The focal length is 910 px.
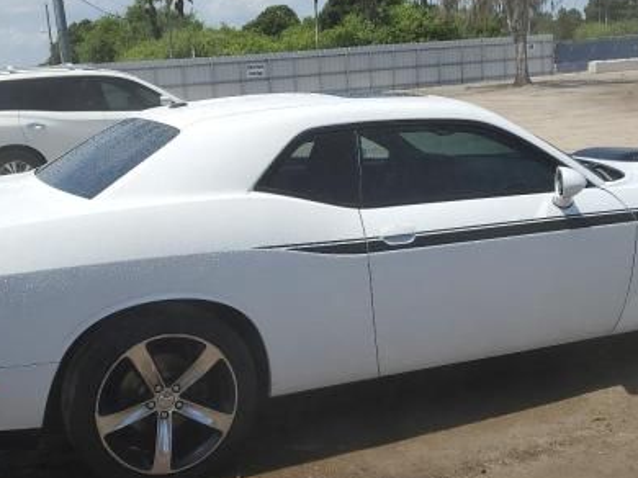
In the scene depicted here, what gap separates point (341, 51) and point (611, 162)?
36.8m

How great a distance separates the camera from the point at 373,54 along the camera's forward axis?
41.7 m

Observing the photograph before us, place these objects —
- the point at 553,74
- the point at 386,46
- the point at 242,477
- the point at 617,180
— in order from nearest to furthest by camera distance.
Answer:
the point at 242,477 → the point at 617,180 → the point at 386,46 → the point at 553,74

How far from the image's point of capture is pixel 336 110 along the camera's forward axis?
161 inches

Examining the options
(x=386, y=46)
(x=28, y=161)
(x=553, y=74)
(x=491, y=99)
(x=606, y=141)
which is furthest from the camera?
(x=553, y=74)

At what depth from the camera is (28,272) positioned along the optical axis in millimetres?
3344

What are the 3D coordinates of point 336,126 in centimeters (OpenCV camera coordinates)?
(8, -49, 404)

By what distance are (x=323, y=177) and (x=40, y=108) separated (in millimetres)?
8331

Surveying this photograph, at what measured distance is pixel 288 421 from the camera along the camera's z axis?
4405 mm

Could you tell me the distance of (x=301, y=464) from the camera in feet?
12.8

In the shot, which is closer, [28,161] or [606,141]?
[28,161]

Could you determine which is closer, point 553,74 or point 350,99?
point 350,99

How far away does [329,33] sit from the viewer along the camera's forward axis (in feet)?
186

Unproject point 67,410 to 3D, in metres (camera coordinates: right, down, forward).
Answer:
(-0.97, 0.66, 3.46)

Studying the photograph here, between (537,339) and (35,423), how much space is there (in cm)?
231

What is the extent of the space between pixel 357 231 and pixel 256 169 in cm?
50

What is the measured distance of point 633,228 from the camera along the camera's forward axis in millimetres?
4413

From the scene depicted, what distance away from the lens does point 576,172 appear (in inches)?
163

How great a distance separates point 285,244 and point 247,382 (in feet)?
1.92

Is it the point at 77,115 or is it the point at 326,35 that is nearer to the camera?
the point at 77,115

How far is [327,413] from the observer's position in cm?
448

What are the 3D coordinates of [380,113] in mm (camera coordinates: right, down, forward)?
(279, -567, 4161)

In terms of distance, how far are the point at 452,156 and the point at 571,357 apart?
1567 millimetres
